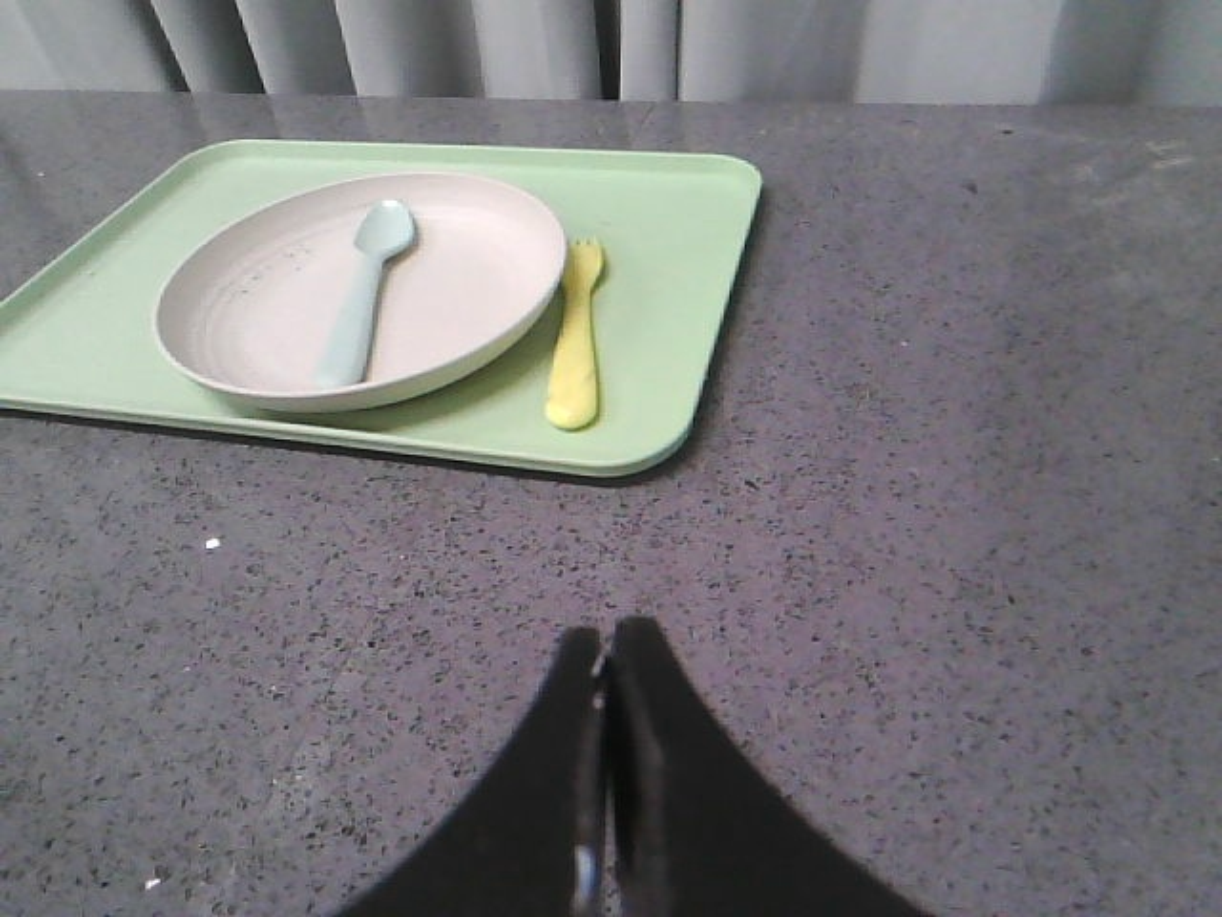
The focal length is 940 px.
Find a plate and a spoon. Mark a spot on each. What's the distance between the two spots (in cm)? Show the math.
Plate: at (249, 310), depth ~ 47.9 cm
Spoon: at (388, 228), depth ~ 51.7 cm
Gap across the image ~ 7.9 cm
Depth gap = 51.7 - 47.9 = 3.8 cm
Total distance = sqrt(gap across the image**2 + depth gap**2) = sqrt(7.9**2 + 3.8**2) = 8.8 cm
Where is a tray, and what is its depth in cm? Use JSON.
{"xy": [669, 214], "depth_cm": 52.5}
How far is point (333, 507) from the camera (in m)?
0.376
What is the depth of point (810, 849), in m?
0.068
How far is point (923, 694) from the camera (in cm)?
29.0
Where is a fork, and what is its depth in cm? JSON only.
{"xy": [569, 409], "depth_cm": 39.7}
